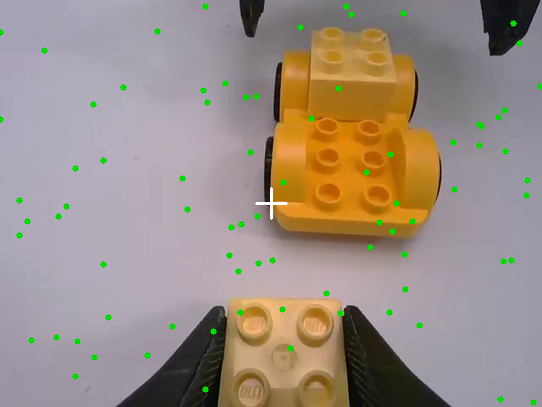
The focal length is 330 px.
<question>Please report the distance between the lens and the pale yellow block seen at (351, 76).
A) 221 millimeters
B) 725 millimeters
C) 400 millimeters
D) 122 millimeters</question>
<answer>D</answer>
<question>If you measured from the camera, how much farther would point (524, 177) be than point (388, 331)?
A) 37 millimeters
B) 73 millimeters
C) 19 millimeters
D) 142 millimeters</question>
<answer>A</answer>
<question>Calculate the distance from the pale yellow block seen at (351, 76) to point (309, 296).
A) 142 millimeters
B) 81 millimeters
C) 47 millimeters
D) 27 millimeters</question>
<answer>B</answer>
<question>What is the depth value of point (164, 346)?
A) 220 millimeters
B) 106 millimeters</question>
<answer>B</answer>
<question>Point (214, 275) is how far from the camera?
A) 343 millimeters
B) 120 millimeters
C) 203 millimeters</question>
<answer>B</answer>
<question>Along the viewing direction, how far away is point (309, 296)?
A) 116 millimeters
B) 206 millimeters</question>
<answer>A</answer>
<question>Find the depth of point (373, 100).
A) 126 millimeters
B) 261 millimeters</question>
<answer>A</answer>
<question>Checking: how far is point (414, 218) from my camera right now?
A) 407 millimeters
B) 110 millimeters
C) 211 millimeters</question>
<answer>B</answer>
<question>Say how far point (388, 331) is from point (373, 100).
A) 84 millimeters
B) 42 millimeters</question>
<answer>A</answer>
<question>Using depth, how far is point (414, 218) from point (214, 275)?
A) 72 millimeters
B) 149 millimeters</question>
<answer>A</answer>
